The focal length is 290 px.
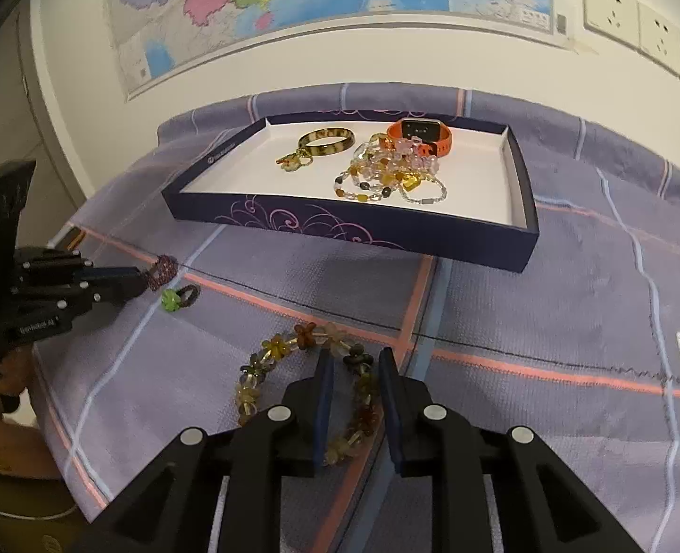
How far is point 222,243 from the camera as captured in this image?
207mm

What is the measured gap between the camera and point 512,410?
0.10m

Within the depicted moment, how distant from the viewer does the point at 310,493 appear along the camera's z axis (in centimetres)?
9.0

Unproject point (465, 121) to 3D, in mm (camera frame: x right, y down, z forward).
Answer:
(128, -162, 250)

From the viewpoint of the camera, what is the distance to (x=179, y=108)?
503mm

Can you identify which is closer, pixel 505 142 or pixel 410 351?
pixel 410 351

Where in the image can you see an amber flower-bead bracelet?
(275, 359)

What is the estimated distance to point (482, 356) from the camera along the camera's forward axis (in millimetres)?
119

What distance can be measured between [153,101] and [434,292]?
2.530 ft

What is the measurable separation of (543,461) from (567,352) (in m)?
0.09

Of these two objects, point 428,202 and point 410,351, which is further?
point 428,202

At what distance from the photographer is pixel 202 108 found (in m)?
0.47

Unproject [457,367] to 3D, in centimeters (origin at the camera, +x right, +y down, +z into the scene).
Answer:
(5.3, 4.1, 11.8)

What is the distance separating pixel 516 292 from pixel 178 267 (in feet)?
0.75

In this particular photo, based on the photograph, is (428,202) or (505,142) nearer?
(428,202)

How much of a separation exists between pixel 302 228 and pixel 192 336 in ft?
0.33

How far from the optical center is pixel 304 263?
0.18 meters

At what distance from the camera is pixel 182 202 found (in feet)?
0.73
